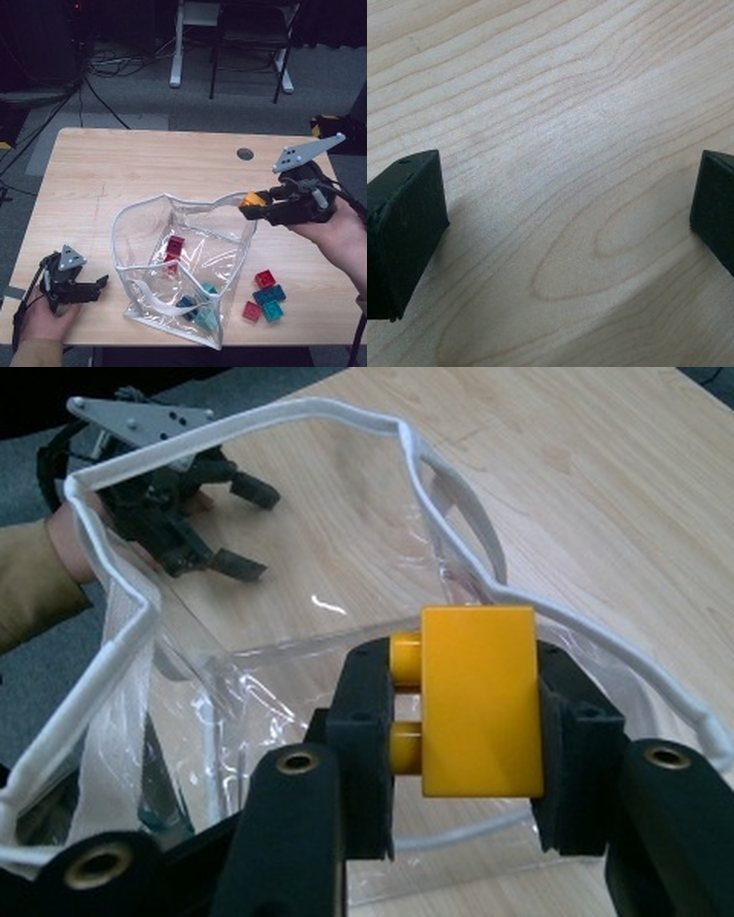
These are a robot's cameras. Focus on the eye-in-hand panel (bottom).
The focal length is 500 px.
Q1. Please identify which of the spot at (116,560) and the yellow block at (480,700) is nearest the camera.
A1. The yellow block at (480,700)

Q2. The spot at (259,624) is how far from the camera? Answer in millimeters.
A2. 418 mm

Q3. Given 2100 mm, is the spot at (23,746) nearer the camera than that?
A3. Yes

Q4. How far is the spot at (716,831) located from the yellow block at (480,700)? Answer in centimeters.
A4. 4.2 cm

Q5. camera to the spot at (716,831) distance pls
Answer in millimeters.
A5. 53 mm

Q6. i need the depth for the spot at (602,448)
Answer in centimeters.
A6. 45.4 cm

